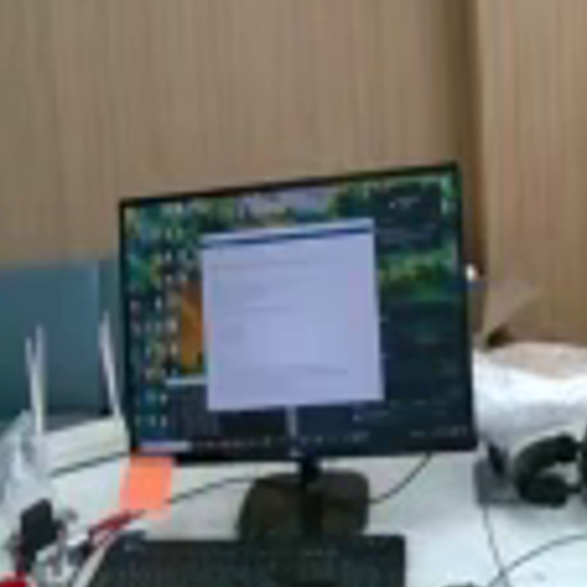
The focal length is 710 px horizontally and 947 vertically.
Which is farther away in this picture, the monitor at 298,314 or point 485,96?
Options: the monitor at 298,314 | point 485,96
point 485,96
Would you say point 90,464 sits under 2m away from the camera?
Options: Yes | No
Yes
What distance is point 272,127 from the camera at?
Options: 2.61m | 1.45m | 4.68m | 0.81m
2.61m
In terms of distance from the camera, does the keyboard at 241,584 exceed point 548,168?
Options: Yes | No
No
Tell me the distance from the viewpoint to point 122,163.
Options: 1.71m | 2.67m
2.67m
How far off is point 387,116 from whoever took this picture?
Options: 1.70m | 2.58m | 0.74m | 1.12m
2.58m
Find the depth of point 174,158.
Options: 3.83m | 7.96m | 2.66m | 5.52m
2.66m
